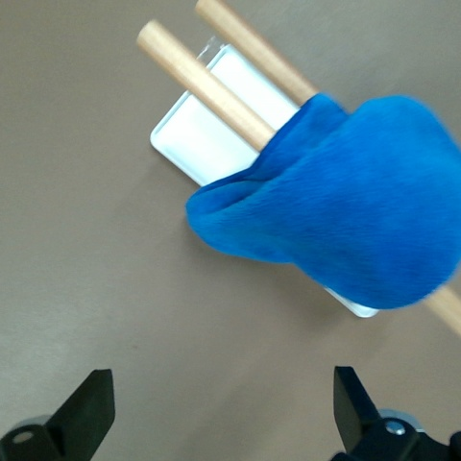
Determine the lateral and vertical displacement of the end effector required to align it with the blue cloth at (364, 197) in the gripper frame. Right by 2.6 inches; up by 3.1 inches.
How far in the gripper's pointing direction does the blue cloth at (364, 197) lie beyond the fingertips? Roughly 0.8 inches.
